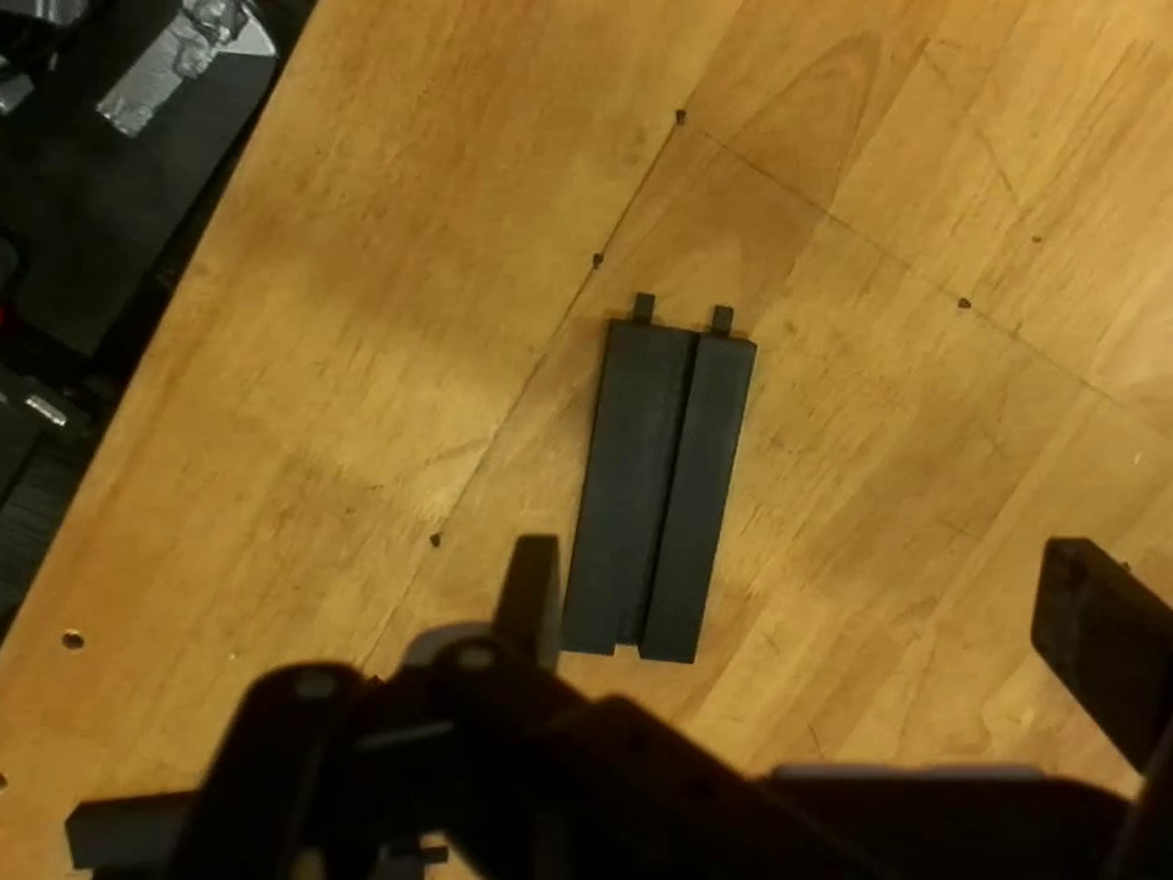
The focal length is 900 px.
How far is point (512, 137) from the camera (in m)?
0.37
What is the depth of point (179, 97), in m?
0.42
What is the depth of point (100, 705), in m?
0.41
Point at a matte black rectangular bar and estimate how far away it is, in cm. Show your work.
Location: (648, 356)
Edges: (592, 652), (654, 326)
Apparent size = sqrt((654 - 592)**2 + (652 - 326)**2) = 332 px
Physical size ~ 15.5 cm
Depth = focal length * physical size / apparent size = 900 * 15.5 / 332 = 42.0 cm
